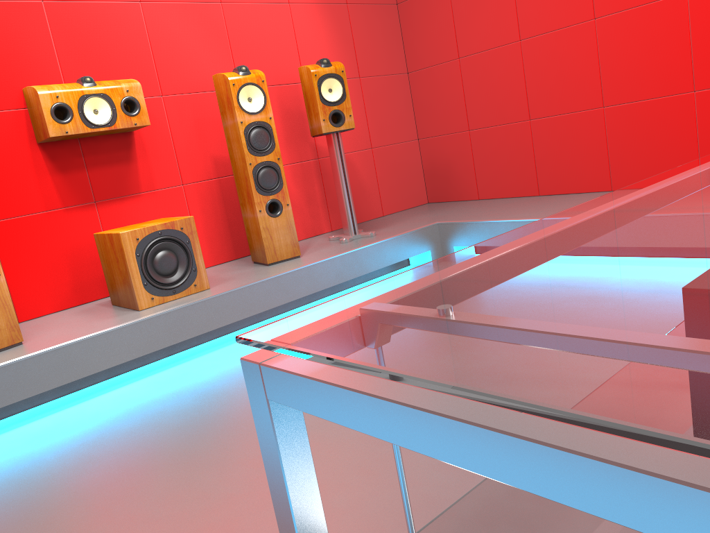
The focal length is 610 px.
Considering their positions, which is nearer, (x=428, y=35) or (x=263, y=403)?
(x=263, y=403)

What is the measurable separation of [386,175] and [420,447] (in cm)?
434

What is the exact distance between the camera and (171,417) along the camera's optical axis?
6.98ft

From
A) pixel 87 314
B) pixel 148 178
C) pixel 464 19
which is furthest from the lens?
pixel 464 19

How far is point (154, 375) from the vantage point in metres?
2.63

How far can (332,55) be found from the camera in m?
4.19

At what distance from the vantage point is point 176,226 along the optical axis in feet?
9.36

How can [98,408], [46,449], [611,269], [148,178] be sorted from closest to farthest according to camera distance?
[611,269], [46,449], [98,408], [148,178]

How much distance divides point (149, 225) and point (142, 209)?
2.00 feet

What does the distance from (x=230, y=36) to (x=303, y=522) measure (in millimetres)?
3689

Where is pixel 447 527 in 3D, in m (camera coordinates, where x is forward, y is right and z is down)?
(0.51, 0.08, 0.21)

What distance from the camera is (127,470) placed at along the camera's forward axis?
1.79 metres

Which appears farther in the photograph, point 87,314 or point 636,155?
point 636,155

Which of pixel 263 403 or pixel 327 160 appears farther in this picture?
pixel 327 160

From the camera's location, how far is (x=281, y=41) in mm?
3920

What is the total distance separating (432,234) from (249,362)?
11.1 feet

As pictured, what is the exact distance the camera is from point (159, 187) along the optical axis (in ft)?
11.2

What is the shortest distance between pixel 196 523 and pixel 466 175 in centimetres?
352

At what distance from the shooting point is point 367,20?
4.39 m

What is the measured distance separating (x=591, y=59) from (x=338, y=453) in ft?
9.72

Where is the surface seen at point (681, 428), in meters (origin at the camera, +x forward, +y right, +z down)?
(0.20, 0.11, 0.05)

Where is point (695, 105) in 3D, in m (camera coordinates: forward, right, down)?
(3.26, 1.81, -0.85)

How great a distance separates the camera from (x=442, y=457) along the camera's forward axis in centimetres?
28
